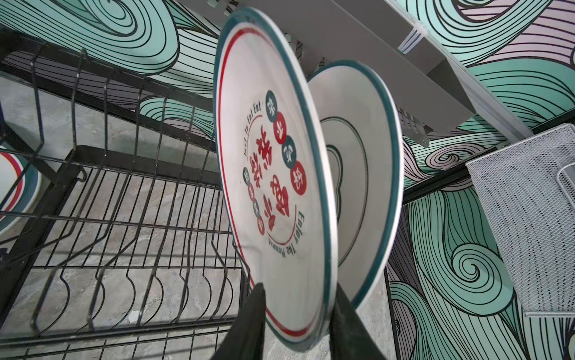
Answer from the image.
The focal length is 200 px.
Which lateral direction increases the gripper's distance from the plate seen at (272, 154)?
right
To bring the plate seen at (272, 154) to the dish rack seen at (122, 274), should the robot move it toward the left or the right side of the image?
left
Which way in the image, up or down, should the robot move the dish rack seen at (122, 274) to put it at the plate seen at (272, 154)?
up
